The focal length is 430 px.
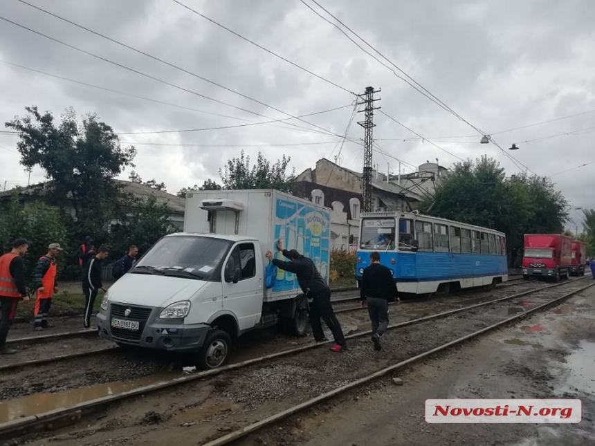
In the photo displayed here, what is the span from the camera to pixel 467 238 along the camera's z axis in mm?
19484

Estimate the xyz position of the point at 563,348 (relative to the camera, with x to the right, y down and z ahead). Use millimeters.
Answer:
(5665, 2667, 9227)

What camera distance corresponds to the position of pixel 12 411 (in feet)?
15.8

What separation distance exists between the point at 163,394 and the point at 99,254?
4.66m

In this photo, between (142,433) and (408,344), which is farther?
(408,344)

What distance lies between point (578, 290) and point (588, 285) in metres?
4.63

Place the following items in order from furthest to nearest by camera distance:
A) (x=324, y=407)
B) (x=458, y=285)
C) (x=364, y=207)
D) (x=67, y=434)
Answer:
(x=364, y=207) → (x=458, y=285) → (x=324, y=407) → (x=67, y=434)

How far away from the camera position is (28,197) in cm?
1997

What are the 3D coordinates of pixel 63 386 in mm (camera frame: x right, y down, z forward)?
(-3038, 2133, 5637)

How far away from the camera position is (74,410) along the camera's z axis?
4.49 m

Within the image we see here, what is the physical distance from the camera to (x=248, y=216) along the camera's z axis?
8133 mm

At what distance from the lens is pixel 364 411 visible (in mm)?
5195

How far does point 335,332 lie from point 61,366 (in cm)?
448

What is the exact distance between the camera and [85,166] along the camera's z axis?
1892 cm

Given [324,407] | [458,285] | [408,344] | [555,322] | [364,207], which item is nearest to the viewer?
[324,407]

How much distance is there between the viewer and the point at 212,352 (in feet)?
21.1

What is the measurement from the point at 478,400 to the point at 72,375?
559 cm

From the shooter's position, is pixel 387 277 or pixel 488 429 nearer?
pixel 488 429

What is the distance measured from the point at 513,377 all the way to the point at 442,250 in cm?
1062

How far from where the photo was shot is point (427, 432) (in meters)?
4.71

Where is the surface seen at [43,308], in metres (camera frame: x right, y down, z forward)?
(-5.26, 1.76, 8.97)

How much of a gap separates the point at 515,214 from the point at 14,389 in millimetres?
35767

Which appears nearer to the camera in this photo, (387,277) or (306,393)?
(306,393)
